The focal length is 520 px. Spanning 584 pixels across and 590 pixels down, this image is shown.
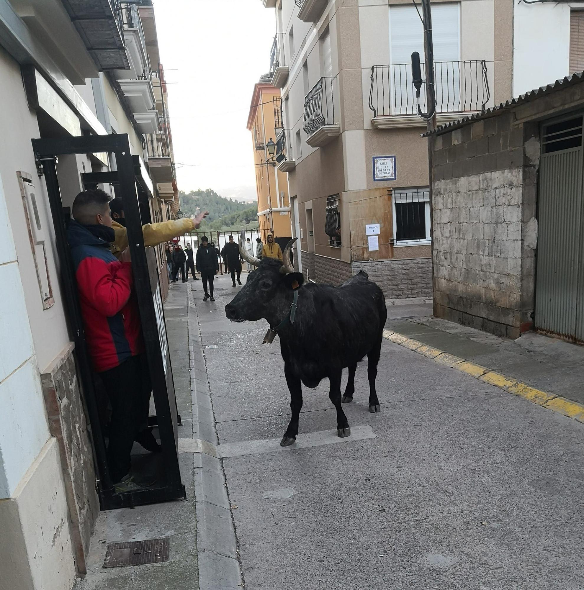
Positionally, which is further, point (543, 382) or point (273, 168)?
point (273, 168)

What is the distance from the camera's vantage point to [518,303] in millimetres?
7262

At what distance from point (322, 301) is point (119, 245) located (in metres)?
1.94

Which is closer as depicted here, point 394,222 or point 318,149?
point 394,222

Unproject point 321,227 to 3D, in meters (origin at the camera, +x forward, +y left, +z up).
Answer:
(16.30, -0.92, 2.15)

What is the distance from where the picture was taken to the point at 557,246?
671 centimetres

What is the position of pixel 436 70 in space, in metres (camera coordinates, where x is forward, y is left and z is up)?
(12.34, -3.47, 5.38)

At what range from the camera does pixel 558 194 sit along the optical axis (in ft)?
21.9

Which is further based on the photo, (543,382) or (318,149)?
(318,149)

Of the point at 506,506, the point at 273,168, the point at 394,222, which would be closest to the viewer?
the point at 506,506

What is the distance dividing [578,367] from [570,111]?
3096 millimetres

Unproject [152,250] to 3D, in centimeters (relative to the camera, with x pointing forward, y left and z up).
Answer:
(388, 105, 33)

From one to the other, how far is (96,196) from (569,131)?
5778 mm

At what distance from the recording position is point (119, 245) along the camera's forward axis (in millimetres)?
3773

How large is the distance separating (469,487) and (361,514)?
82cm

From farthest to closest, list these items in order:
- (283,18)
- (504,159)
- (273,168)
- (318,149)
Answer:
(273,168) > (283,18) > (318,149) > (504,159)

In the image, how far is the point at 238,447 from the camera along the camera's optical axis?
4691mm

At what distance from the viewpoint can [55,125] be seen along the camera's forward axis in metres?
3.80

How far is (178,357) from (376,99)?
8.15 meters

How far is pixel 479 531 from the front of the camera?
123 inches

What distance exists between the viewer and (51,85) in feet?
12.2

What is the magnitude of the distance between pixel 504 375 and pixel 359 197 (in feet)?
24.5

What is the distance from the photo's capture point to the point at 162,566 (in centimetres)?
284
